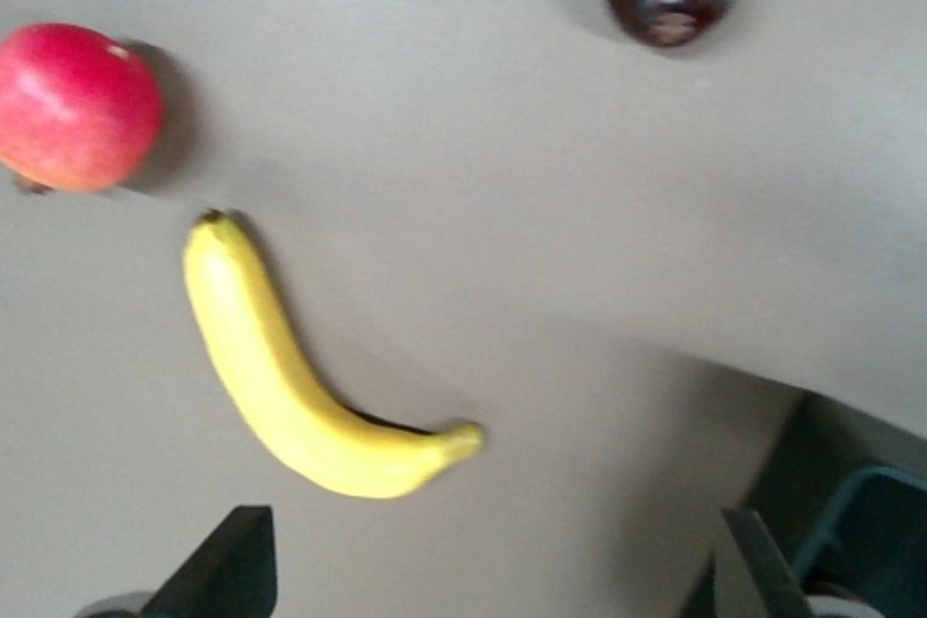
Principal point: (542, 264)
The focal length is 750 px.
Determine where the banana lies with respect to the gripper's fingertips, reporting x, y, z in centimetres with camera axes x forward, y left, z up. 23.8, 9.8, -3.8
